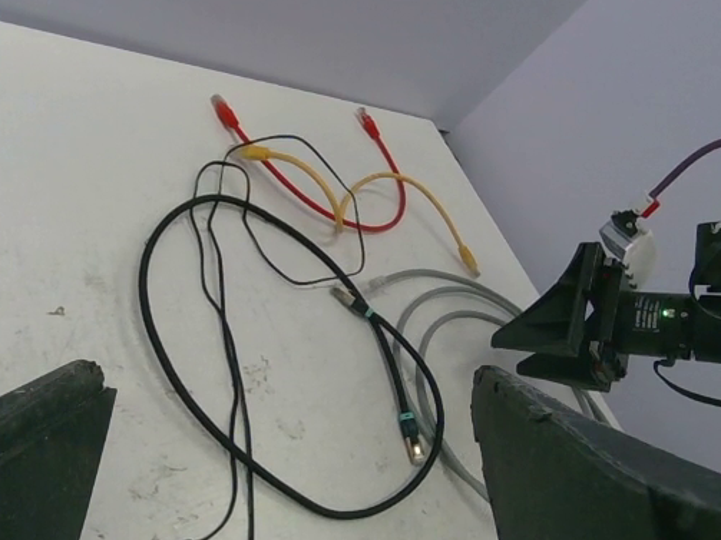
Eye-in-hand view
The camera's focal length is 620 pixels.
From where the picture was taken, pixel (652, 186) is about 82.7 centimeters away.
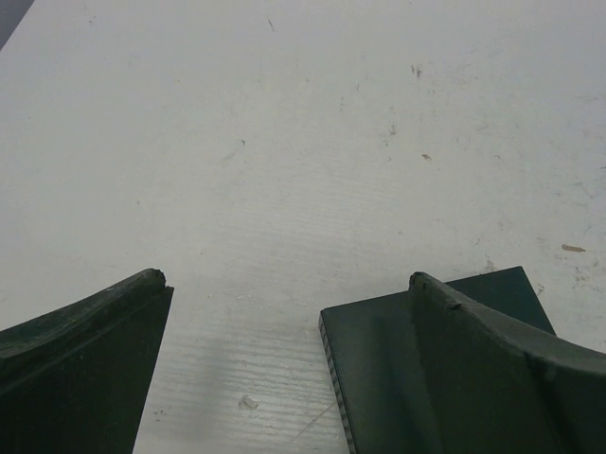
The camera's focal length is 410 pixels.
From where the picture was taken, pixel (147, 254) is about 22.5 centimeters away.
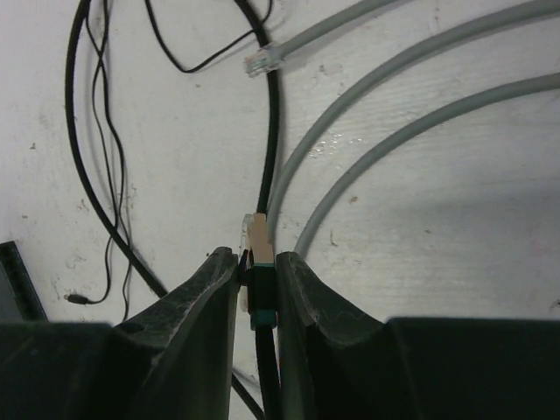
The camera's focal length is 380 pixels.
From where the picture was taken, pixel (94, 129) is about 32.4 centimeters away.
